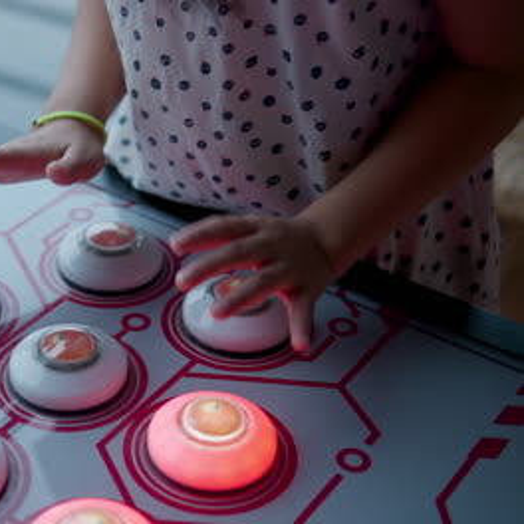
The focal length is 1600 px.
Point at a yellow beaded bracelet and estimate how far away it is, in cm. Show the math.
Position in the image: (76, 118)
Edges: (36, 118), (104, 126)
Size in pixels = √((104 − 36)² + (126 − 118)²) = 68 px
Real size ≈ 5.2 cm
Depth = focal length × real size / size in pixels = 1600 × 5.2 / 68 = 122.4 cm
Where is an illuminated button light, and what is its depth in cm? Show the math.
Position in the image: (211, 441)
Edges: (147, 435), (276, 447)
Size in pixels = √((276 − 147)² + (447 − 435)²) = 130 px
Real size ≈ 7.8 cm
Depth = focal length × real size / size in pixels = 1600 × 7.8 / 130 = 96.0 cm
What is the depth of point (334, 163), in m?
1.166
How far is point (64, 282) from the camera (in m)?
1.111
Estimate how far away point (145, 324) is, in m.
1.072
